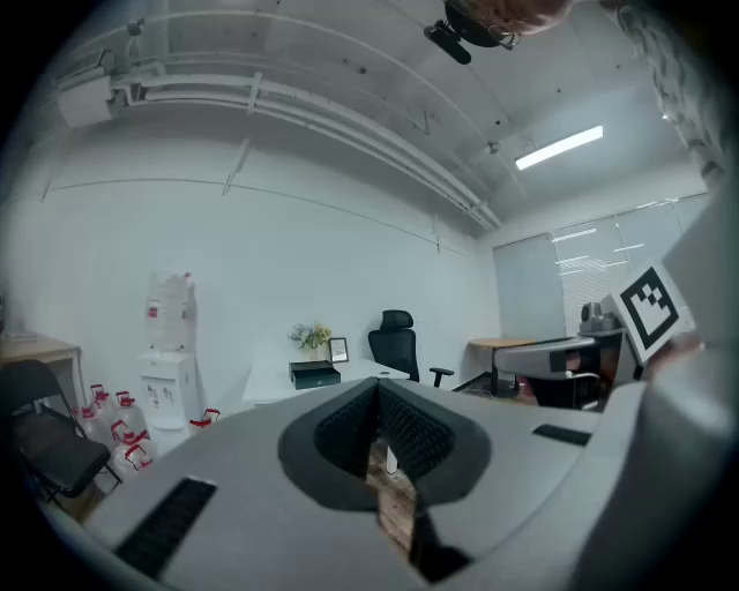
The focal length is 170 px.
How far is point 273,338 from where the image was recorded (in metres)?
1.176

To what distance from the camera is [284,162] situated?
1345 millimetres

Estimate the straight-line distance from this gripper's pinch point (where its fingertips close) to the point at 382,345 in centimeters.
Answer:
147.2

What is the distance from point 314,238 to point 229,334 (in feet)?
3.329

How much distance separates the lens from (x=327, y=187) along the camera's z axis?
5.098ft

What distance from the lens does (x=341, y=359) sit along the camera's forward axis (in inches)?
53.11

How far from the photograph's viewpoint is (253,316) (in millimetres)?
1125

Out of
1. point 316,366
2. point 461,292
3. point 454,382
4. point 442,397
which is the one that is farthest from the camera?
point 461,292

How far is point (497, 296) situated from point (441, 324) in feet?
4.859

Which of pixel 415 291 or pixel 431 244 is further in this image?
pixel 431 244

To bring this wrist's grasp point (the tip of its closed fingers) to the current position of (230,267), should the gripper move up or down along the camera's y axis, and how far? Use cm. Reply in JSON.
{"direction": "up", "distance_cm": 25.4}

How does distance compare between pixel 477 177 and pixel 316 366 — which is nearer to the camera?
pixel 316 366

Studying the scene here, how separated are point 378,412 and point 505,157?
9.907 feet

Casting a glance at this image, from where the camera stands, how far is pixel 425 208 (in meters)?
2.310

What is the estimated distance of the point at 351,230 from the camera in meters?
1.636

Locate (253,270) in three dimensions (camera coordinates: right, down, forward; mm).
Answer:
(-878, -179, 1159)

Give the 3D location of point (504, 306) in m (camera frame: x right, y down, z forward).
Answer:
(2.308, 0.207, 2.590)

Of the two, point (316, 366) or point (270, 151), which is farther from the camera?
point (270, 151)

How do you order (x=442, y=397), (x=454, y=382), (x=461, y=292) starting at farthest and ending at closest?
(x=461, y=292) → (x=454, y=382) → (x=442, y=397)

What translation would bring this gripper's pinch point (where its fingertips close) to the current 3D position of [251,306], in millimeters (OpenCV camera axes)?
(-878, 34, 1015)

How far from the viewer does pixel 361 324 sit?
1566mm

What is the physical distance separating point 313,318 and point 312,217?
2.911 ft

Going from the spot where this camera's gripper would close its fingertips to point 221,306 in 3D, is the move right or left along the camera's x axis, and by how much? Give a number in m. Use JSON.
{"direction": "left", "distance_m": 1.066}

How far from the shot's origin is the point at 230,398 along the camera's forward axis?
37.00 inches

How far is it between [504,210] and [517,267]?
106.8cm

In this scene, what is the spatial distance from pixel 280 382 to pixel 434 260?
2.161 m

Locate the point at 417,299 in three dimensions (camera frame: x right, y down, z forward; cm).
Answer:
(53.8, 5.8, 196.4)
